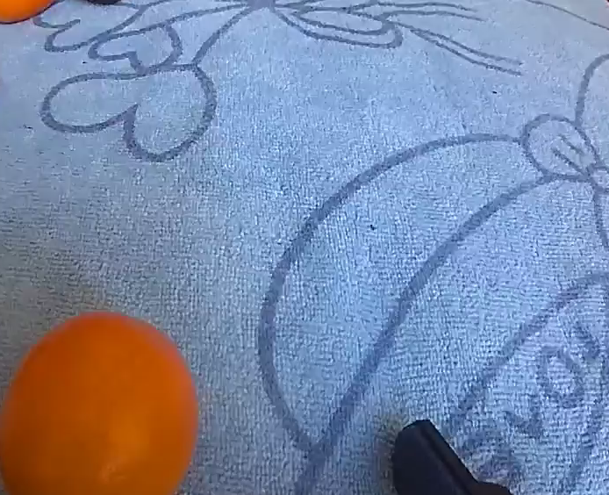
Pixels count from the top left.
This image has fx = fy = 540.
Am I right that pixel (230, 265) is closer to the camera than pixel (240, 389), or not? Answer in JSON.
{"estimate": false}

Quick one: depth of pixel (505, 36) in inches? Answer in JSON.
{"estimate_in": 9.4}

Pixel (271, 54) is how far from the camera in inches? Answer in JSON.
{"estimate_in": 7.8}

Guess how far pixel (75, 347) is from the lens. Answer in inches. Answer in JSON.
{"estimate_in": 3.4}

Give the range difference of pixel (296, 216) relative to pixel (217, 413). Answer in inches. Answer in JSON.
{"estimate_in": 1.5}

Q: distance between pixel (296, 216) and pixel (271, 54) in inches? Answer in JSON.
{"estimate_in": 3.2}

